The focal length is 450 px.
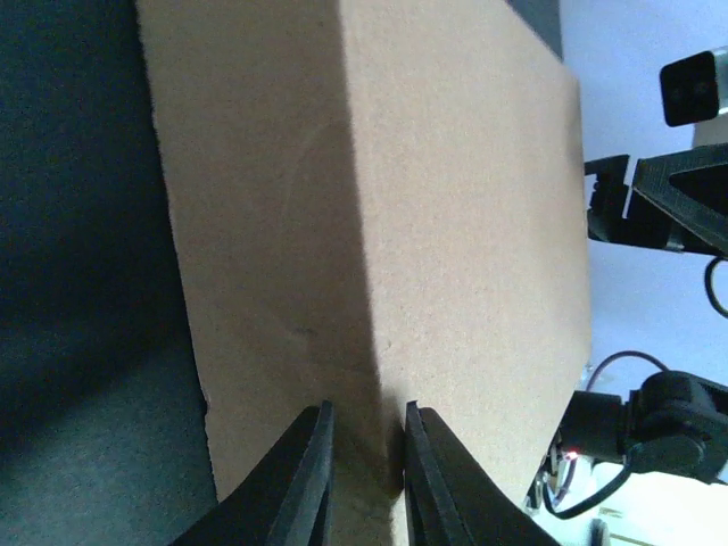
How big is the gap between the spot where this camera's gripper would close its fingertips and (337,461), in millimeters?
10

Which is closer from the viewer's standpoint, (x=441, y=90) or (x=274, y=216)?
(x=274, y=216)

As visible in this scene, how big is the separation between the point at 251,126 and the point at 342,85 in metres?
0.024

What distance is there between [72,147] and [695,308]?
2.509ft

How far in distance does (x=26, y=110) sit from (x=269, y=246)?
0.187ft

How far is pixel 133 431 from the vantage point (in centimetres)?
11.0

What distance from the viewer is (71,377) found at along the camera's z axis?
0.099 meters

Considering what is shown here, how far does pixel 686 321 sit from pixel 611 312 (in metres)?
0.098

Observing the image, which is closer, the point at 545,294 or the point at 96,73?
the point at 96,73

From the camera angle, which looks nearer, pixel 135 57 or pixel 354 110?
pixel 354 110

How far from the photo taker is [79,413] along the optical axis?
0.328 feet

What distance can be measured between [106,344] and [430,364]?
7.7 centimetres

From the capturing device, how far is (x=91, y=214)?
10.3cm

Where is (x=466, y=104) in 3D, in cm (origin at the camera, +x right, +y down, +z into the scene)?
(3.0, -5.1, 13.3)

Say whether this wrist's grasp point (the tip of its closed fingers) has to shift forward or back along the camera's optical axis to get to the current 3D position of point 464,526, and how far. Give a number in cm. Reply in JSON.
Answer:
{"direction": "back", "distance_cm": 4.4}

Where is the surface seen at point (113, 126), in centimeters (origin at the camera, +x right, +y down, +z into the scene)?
(-6.1, -3.6, 10.7)

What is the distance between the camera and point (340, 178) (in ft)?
0.283

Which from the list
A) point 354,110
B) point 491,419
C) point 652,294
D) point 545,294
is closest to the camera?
point 354,110

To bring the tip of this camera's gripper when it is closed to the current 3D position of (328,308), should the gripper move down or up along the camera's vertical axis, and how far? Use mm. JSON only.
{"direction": "up", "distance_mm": 26}

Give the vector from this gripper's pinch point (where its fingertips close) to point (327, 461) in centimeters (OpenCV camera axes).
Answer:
(-0.8, 0.1, -1.4)

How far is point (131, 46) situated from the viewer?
0.363 feet

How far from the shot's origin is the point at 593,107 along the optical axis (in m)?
0.623

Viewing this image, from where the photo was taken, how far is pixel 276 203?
0.312 ft

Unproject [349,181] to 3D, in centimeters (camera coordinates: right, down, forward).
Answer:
(-0.3, -1.8, 8.6)

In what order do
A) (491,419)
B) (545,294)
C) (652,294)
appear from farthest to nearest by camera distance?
(652,294), (545,294), (491,419)

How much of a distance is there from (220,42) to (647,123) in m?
0.667

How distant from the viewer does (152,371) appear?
0.375 feet
